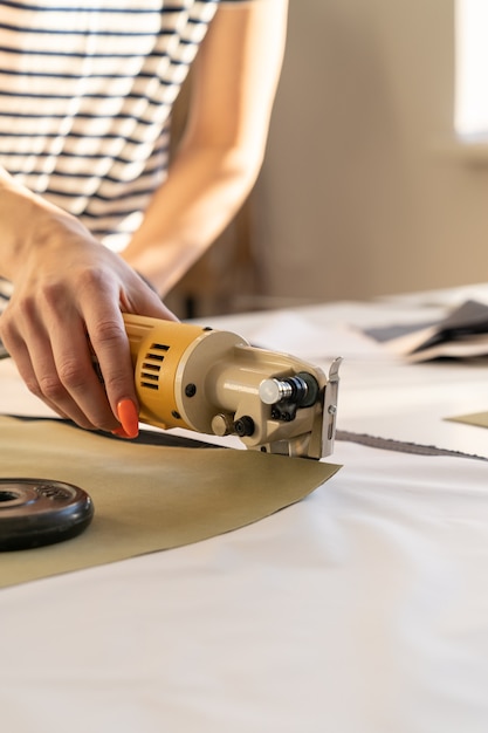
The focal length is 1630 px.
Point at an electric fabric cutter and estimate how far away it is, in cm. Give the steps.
Position in the image: (232, 389)
Edges: (131, 351), (335, 424)
Size in the image = √((335 − 131)² + (424 − 351)²) = 217 px
True size ≈ 11.5 cm
Distance from the camera = focal length × true size / size in the image = 1630 × 11.5 / 217 = 86.4 cm
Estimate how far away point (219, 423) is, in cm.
87.0
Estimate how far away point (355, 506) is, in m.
0.83
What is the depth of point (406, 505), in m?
0.83
